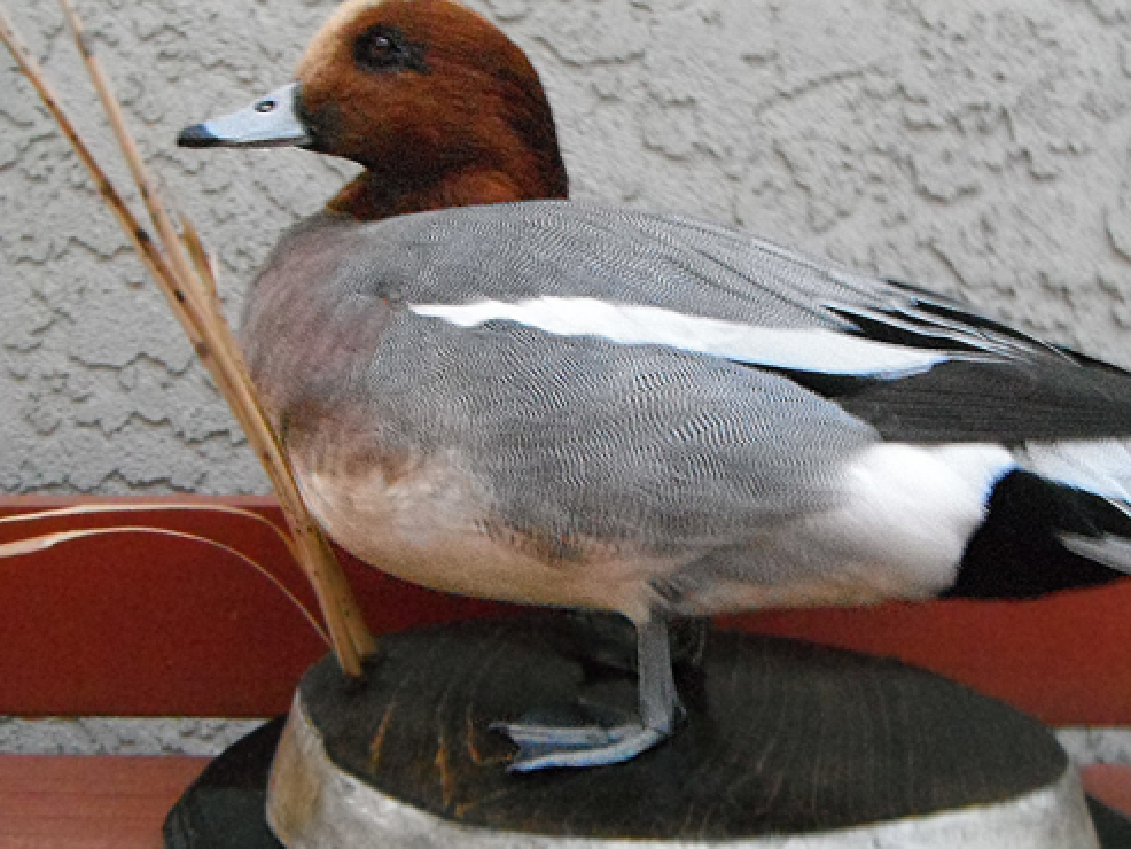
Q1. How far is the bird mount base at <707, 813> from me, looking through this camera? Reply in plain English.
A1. About 43.7 centimeters from the camera.

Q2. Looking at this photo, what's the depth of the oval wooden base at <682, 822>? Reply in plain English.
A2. Close to 43.0 centimeters.

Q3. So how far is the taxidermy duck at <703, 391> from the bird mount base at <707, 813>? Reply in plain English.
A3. approx 12.6 centimeters

